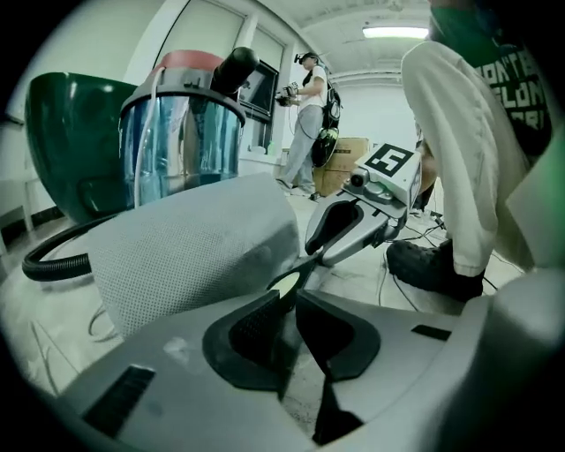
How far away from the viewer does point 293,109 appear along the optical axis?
156.8 centimetres

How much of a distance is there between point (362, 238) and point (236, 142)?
1.085 ft

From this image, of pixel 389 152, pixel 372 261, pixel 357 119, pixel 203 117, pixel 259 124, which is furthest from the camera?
pixel 357 119

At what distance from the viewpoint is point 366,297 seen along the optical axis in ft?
0.643

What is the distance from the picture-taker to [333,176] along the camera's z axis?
126.4 cm

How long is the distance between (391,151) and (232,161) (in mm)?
310

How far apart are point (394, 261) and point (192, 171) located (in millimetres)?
440

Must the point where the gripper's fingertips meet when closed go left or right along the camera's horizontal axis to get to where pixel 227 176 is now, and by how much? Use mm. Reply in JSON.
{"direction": "left", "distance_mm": 132}

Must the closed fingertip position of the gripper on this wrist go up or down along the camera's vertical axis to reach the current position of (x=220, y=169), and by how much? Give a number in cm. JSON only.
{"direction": "up", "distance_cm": 17.2}

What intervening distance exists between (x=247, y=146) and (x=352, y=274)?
201.9 cm

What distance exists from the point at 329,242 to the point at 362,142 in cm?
138.0

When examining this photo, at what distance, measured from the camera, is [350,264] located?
29.1 cm

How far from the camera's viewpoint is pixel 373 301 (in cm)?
18.7

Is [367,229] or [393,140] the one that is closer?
[367,229]

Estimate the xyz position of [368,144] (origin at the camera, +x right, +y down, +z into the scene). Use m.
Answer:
(0.811, -0.788, 1.026)

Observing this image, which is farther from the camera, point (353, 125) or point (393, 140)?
point (353, 125)

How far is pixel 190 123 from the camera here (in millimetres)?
165

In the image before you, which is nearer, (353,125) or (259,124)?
(259,124)

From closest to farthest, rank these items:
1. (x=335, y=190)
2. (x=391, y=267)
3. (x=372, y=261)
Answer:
(x=391, y=267) → (x=372, y=261) → (x=335, y=190)

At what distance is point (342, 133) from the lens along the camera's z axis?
226.4 centimetres

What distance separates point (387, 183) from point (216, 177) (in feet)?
0.952

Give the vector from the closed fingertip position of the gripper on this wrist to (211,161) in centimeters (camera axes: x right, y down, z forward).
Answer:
(-14.7, -17.8, 11.4)

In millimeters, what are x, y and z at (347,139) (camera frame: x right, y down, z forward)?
(633, -871, 1108)

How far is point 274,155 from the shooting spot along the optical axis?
171.2 cm

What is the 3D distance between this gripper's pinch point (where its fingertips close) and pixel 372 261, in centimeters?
29.5

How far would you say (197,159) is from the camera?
0.654ft

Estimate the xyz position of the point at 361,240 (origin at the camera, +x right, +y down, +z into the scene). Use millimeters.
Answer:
(93, 17, 146)
